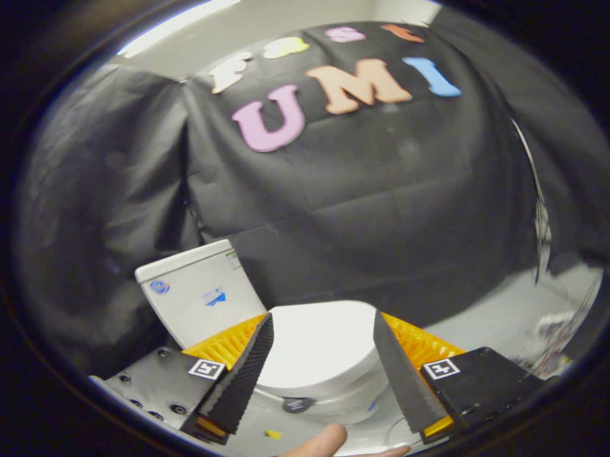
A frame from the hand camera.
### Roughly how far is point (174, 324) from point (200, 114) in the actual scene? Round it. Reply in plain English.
The vector from point (174, 324) to point (200, 114) has a length of 42 inches.

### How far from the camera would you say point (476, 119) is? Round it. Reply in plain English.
The photo places point (476, 119) at a depth of 19 inches.

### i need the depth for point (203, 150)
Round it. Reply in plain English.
The estimated depth of point (203, 150) from the camera is 33 inches.

